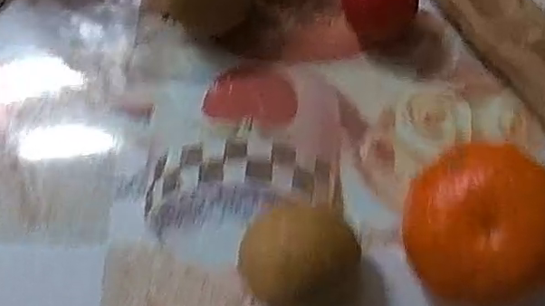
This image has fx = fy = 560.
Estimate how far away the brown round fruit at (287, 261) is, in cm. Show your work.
True size ≈ 2.7 cm
Endpoints: (238, 258), (361, 267)
Size in the image = √((361 − 238)² + (267 − 258)²) = 123 px
Depth = focal length × true size / size in the image = 560 × 2.7 / 123 = 12.3 cm
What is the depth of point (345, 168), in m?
0.14
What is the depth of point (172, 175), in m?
0.15
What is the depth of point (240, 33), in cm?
16.3
